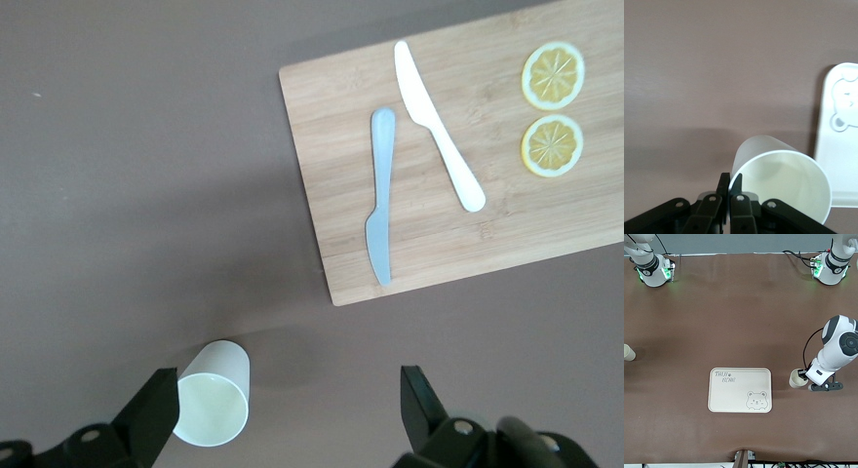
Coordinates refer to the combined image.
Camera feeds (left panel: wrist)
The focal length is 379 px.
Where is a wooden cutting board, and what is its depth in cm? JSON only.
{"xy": [459, 244], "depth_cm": 38.6}
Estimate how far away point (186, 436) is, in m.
0.351
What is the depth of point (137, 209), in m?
0.380
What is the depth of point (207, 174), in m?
0.375
